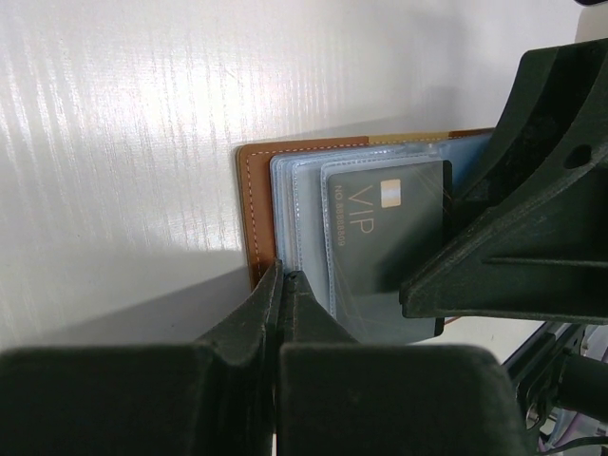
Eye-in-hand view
Which one is more distant from the lens: the black card at x=380, y=237 or the spot at x=214, y=138?
Answer:
The black card at x=380, y=237
Depth-wise, the tabletop at x=123, y=142 or the plastic sleeve at x=304, y=218: which comes first?
Answer:
The tabletop
Q: distance between the plastic sleeve at x=304, y=218 and the tabletop at x=123, y=142? Roughly is fine.
Answer:
7 cm
Estimate the camera's range to the card holder at x=254, y=209. Roughly is fine.
Answer:
14 cm
Next: the spot at x=67, y=310 or the spot at x=577, y=270, which is closer to the camera?
Answer:
The spot at x=67, y=310
At what distance from the camera does the spot at x=184, y=177 appear? Roughly is fine.
Answer:
13 cm
